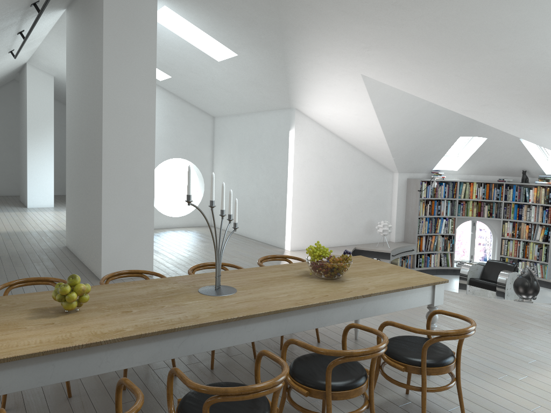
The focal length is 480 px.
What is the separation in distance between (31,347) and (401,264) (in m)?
8.48

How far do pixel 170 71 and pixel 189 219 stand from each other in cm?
357

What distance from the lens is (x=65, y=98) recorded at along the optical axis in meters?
16.7

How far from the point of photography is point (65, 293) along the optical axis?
2649 millimetres

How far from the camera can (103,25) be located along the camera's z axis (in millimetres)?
6098

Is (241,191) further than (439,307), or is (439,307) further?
(241,191)

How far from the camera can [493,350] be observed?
14.6 ft

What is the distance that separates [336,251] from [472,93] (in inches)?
161

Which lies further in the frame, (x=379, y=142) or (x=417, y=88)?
(x=379, y=142)

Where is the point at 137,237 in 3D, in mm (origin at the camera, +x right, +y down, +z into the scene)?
(-1897, 629, 6554)

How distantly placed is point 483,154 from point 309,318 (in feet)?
25.9

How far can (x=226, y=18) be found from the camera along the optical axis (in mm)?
6285

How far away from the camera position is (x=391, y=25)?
5020 mm

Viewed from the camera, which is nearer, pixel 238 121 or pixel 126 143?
pixel 126 143

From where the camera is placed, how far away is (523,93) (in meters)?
5.30

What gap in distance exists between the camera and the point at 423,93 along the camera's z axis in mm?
6211

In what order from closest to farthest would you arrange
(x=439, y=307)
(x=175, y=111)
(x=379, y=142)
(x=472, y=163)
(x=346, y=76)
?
1. (x=439, y=307)
2. (x=346, y=76)
3. (x=379, y=142)
4. (x=472, y=163)
5. (x=175, y=111)

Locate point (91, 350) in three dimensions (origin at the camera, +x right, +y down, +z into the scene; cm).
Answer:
(-91, 78, 236)

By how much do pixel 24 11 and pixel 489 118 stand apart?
6293 millimetres

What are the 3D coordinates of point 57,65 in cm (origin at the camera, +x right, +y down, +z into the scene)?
(-568, -330, 1242)

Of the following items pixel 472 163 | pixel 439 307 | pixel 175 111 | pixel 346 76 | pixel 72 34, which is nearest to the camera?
pixel 439 307

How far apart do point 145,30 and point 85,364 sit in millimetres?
5101

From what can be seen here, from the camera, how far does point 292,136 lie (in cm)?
869
